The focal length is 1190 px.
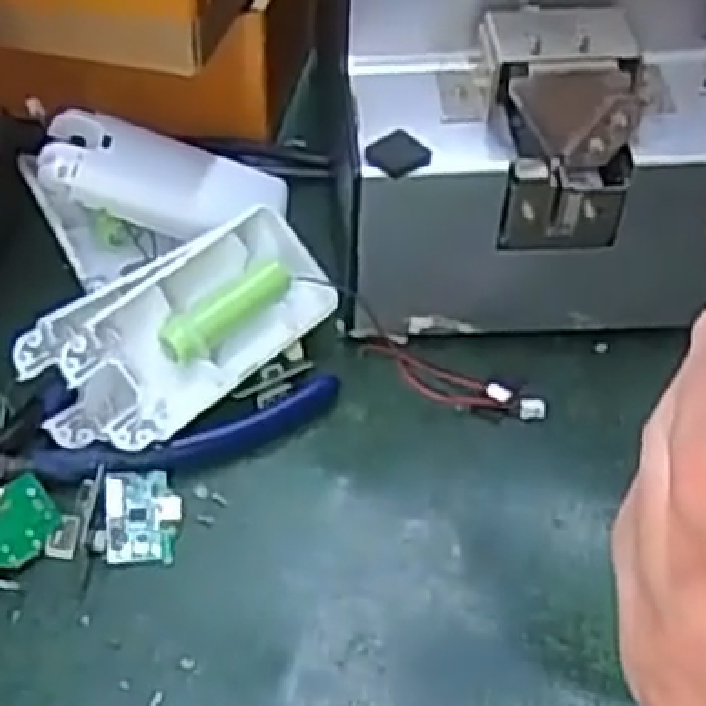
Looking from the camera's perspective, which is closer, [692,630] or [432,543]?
[692,630]

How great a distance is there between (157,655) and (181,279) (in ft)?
0.397

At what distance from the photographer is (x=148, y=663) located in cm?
34.2

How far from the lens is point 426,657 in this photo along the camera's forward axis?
13.74 inches

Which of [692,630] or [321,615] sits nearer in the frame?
[692,630]

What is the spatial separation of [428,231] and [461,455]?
0.244ft

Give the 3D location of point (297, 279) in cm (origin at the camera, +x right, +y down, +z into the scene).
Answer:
(-1.9, -2.5, 40.6)

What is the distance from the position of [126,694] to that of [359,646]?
0.223 ft

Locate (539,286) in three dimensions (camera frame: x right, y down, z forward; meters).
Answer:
(0.062, -0.023, 0.410)

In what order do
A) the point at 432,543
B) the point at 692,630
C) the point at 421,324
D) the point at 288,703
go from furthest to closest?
1. the point at 421,324
2. the point at 432,543
3. the point at 288,703
4. the point at 692,630

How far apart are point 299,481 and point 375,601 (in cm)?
4.8

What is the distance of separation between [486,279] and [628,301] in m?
0.051

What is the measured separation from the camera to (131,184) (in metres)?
0.430

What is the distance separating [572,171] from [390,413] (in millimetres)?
99

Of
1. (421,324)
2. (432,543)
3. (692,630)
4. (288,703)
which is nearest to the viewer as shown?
(692,630)

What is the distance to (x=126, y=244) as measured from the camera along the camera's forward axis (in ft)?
1.447

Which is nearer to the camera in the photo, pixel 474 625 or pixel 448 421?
pixel 474 625

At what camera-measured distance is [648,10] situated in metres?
0.397

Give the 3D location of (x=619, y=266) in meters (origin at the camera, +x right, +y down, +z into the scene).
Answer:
(0.088, -0.029, 0.408)

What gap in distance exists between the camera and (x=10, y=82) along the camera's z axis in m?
0.449

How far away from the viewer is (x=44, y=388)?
390mm

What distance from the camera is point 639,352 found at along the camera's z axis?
1.402ft

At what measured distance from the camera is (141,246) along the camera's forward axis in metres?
0.439
